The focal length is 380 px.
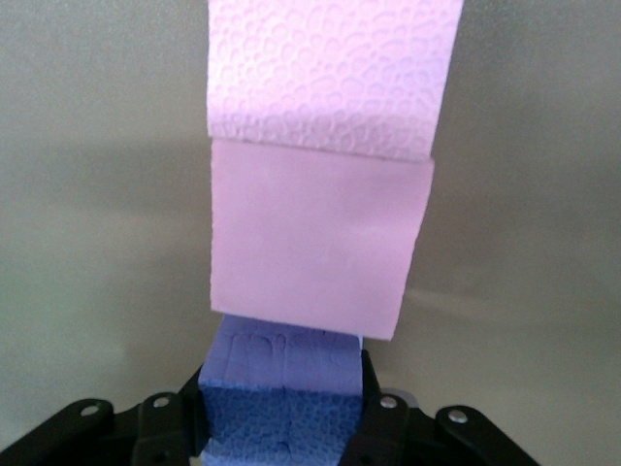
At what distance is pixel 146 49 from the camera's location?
0.504ft

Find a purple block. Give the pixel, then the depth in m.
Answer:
(282,384), 0.120 m

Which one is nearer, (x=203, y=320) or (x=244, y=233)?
(x=244, y=233)

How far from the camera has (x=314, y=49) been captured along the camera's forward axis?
0.09 m

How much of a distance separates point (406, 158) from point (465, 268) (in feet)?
0.29

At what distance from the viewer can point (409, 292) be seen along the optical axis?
0.586ft

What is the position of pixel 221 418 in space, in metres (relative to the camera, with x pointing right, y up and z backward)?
(-0.031, -0.060, -0.125)

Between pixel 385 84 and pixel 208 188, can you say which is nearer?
pixel 385 84

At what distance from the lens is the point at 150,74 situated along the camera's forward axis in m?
0.16

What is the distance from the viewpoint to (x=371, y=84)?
94 mm

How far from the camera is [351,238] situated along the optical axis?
115 millimetres

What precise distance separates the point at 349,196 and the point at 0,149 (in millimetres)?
177

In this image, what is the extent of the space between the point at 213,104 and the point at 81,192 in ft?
0.39

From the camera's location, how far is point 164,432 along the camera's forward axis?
3.67 inches

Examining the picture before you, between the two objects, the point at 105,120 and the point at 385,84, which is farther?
the point at 105,120

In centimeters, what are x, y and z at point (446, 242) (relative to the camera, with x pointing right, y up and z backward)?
(5.9, -0.2, -16.7)

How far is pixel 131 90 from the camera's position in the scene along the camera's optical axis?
161 mm

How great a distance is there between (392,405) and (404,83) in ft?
0.30
